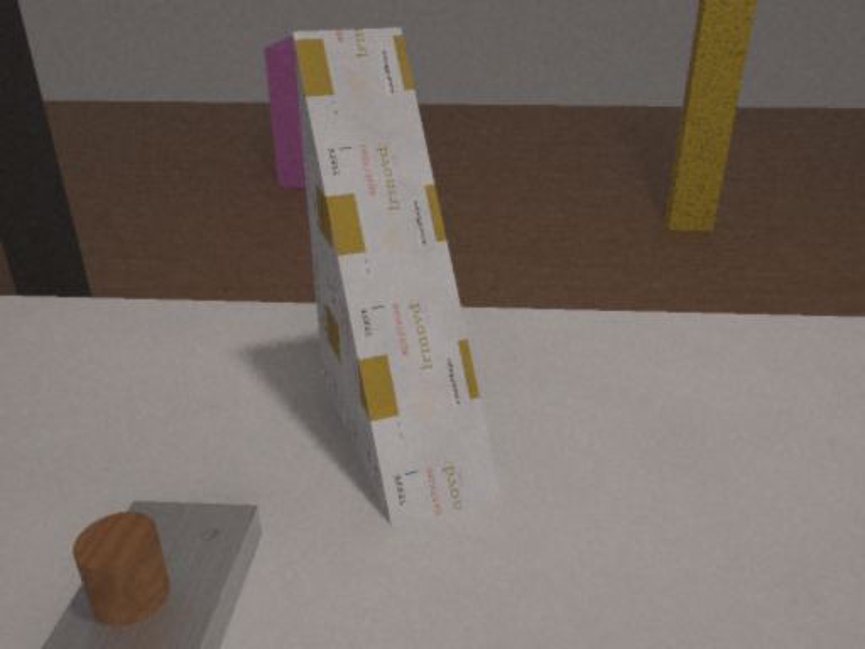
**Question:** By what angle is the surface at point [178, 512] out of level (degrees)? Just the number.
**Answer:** 0

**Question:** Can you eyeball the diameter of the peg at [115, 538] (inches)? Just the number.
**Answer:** 0.9

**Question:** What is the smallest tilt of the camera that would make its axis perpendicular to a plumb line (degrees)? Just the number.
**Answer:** 28

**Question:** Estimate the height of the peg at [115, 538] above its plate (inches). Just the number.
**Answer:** 0.9

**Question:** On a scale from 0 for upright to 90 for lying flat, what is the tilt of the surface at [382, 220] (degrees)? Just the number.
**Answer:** 34

